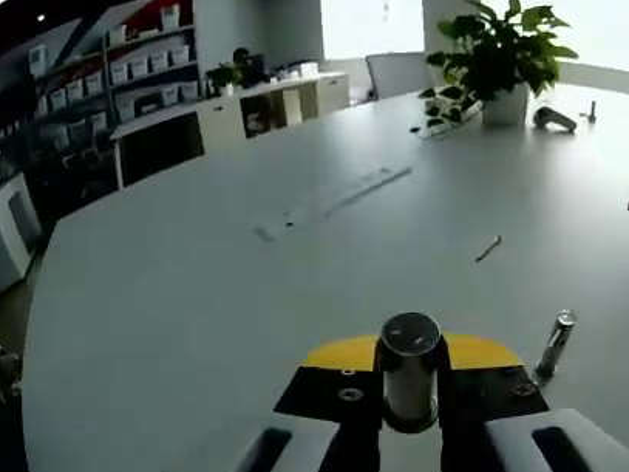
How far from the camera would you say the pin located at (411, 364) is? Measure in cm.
About 10.0 cm.
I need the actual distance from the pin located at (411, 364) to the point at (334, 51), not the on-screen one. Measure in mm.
About 4412 mm.
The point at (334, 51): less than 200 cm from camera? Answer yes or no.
No.
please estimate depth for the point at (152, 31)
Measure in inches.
About 149.4 in.
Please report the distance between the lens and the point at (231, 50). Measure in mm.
About 4609 mm.
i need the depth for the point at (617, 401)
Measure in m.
About 0.141 m.
